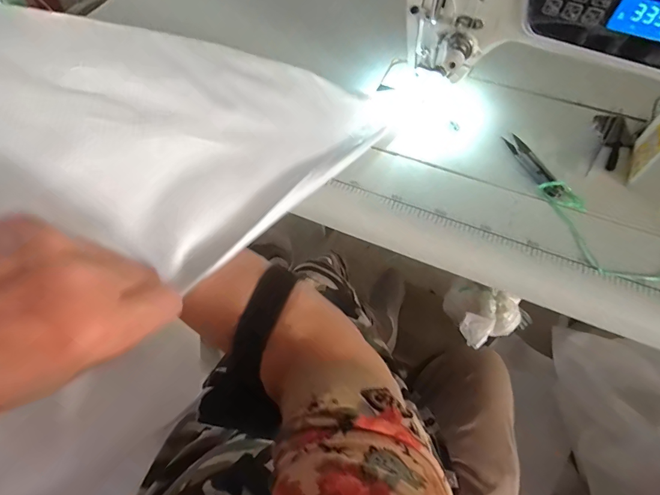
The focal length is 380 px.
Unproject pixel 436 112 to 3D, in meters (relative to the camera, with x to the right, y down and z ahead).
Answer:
(0.135, -0.170, 0.481)

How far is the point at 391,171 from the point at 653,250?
277 millimetres

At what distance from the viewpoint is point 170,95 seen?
27.4cm

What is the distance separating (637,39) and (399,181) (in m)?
0.229

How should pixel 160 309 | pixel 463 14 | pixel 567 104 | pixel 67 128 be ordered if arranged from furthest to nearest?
pixel 567 104
pixel 463 14
pixel 67 128
pixel 160 309

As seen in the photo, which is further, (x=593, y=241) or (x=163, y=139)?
(x=593, y=241)

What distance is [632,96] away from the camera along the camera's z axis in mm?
458

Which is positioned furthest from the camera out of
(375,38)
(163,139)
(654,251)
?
(375,38)

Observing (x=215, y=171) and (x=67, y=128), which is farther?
(x=215, y=171)

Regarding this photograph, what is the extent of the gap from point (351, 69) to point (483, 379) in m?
0.540

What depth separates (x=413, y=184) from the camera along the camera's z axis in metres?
0.431

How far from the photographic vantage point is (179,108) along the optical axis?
274mm

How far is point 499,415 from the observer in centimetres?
47.7

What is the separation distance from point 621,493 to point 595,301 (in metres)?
0.532

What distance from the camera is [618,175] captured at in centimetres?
43.1

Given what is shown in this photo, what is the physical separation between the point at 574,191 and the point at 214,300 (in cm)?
39.2

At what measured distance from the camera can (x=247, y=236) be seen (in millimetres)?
250

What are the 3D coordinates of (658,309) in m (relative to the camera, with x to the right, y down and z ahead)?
(0.307, 0.058, 0.357)

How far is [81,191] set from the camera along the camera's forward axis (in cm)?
22.1

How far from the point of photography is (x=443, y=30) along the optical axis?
1.212 feet

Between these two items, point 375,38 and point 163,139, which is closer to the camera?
point 163,139

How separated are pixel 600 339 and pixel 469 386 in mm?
490

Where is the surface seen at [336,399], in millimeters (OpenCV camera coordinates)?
(3, 78, 194)
